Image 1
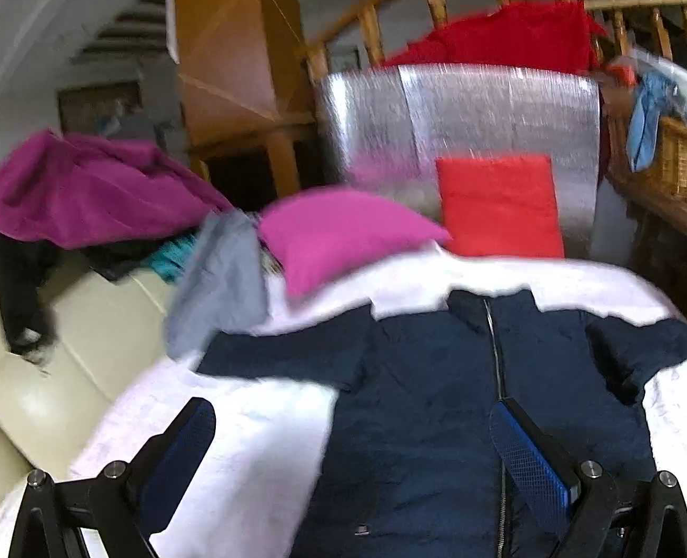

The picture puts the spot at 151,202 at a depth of 628 mm.
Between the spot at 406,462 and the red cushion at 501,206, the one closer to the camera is the spot at 406,462.
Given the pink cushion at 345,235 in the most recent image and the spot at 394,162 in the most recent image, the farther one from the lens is the spot at 394,162 in the most recent image.
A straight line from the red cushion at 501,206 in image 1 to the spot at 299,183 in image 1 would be 651 mm long.
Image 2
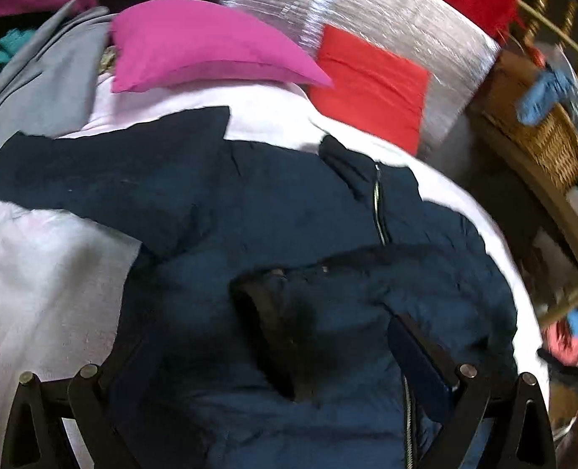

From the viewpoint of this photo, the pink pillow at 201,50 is 286 mm away.
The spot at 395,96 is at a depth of 681 mm.
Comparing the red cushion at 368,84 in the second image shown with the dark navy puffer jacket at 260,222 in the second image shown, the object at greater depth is the red cushion.
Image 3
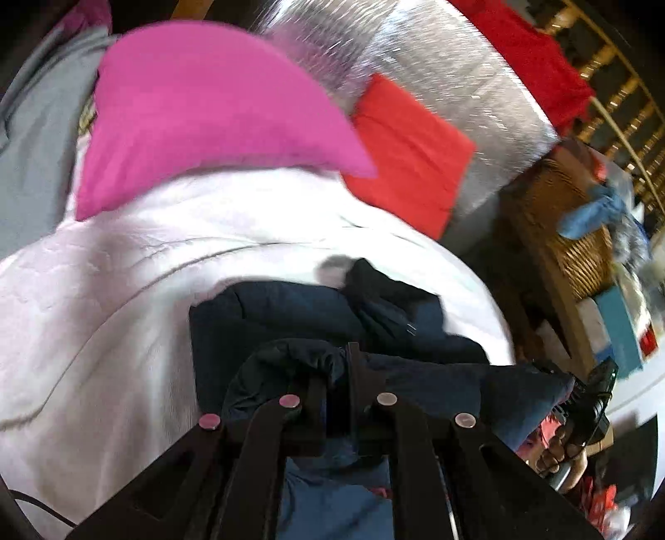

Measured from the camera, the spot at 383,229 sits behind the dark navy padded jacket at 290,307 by 268 mm.
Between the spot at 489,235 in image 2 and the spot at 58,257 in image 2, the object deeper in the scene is the spot at 489,235 in image 2.
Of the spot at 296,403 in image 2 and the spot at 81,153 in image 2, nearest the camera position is the spot at 296,403 in image 2.
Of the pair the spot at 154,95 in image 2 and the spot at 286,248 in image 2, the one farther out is the spot at 154,95 in image 2.
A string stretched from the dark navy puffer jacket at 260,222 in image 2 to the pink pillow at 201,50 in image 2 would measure 275 mm.
